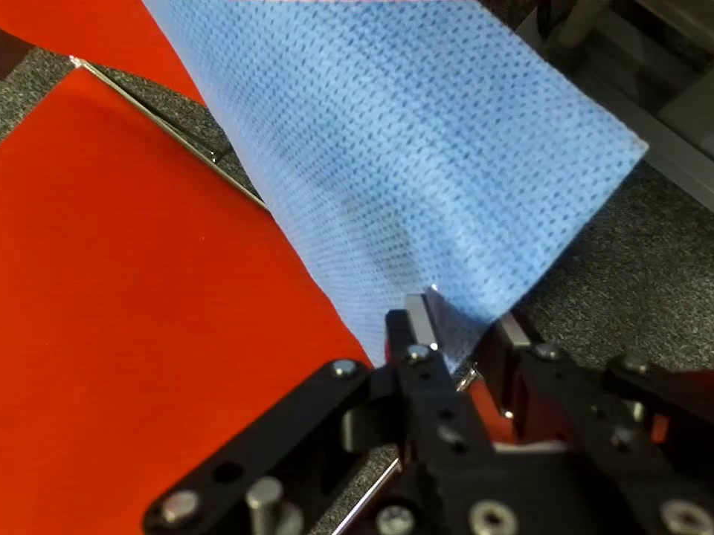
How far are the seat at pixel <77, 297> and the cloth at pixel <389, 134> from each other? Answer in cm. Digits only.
43.0
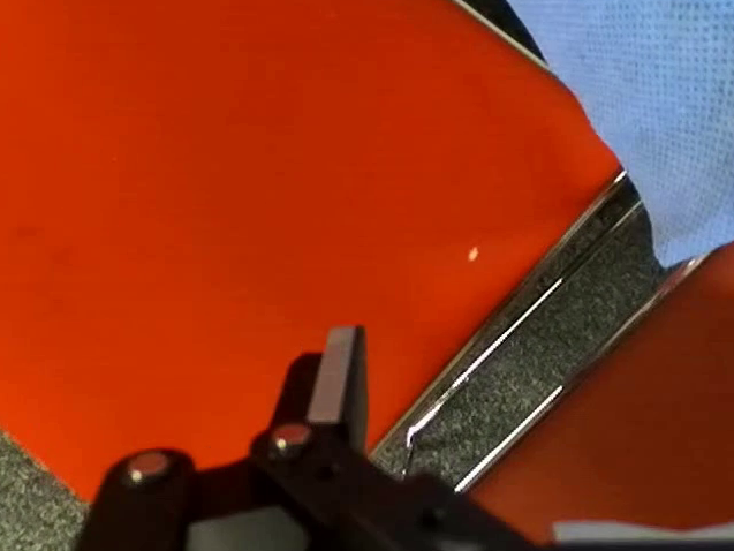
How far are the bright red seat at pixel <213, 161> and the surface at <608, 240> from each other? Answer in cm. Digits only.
53.4
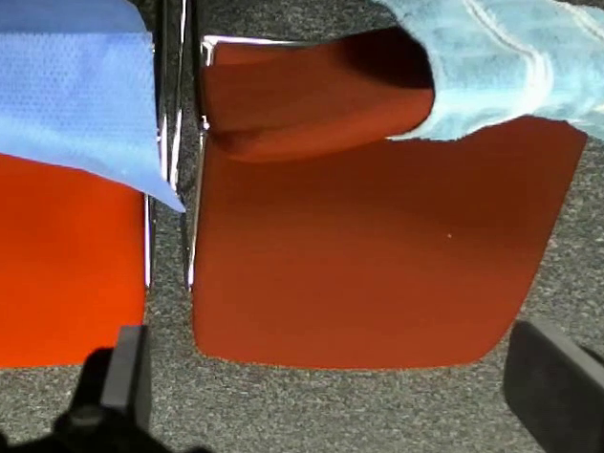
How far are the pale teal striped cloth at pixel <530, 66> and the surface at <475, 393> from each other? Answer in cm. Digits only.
139.3
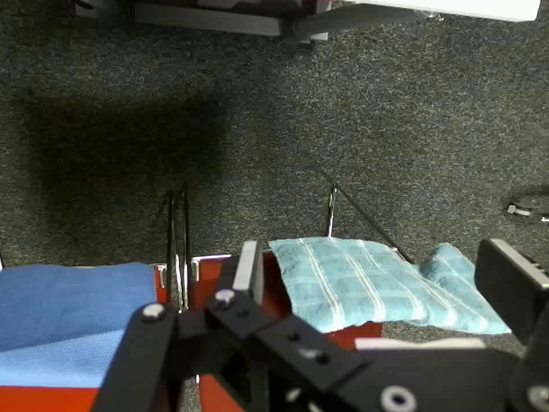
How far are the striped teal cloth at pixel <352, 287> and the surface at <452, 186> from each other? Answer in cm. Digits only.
101.0
